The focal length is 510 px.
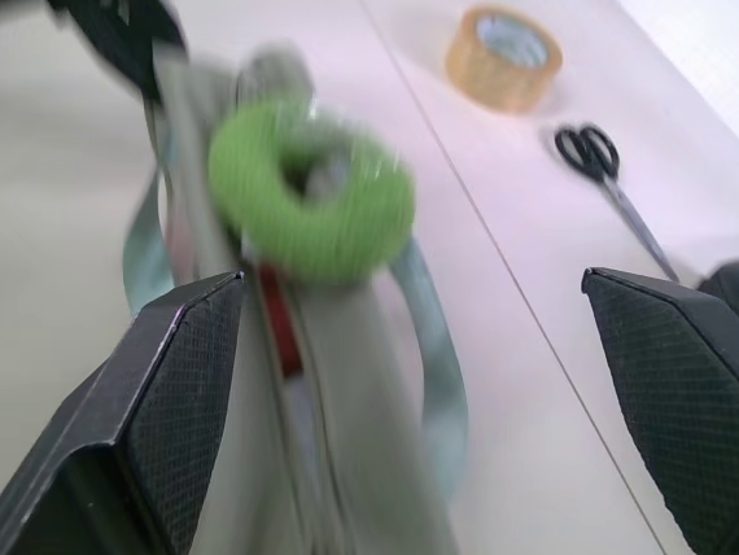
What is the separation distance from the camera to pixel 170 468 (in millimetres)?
66

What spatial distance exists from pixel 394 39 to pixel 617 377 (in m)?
0.485

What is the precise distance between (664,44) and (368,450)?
2.491 feet

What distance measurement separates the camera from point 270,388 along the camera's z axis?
15.6 cm

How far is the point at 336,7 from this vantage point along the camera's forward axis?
0.509m

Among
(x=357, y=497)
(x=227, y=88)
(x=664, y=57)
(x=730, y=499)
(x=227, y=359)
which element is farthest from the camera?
(x=664, y=57)

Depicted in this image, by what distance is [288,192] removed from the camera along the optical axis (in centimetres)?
17.0

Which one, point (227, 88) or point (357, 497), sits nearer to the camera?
point (357, 497)

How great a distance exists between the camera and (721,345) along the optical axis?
6.7 cm

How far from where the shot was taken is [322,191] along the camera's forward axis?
0.582 ft

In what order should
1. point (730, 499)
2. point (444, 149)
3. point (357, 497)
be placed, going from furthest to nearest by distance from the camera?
point (444, 149)
point (357, 497)
point (730, 499)

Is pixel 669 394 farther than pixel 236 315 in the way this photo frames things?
No

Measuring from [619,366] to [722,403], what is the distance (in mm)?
28

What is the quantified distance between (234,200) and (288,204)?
1.8cm

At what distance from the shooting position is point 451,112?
46.9cm

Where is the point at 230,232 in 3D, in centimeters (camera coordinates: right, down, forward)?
(-4.7, -1.5, 17.3)

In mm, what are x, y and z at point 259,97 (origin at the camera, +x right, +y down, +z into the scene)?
(-43, -71, 200)

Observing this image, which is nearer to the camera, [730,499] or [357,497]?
[730,499]

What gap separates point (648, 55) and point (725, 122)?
122 millimetres

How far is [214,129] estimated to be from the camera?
0.627 ft

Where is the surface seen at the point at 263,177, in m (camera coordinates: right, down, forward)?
(-0.035, -0.033, 0.167)

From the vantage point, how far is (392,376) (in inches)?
6.13

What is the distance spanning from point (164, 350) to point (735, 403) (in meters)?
0.071
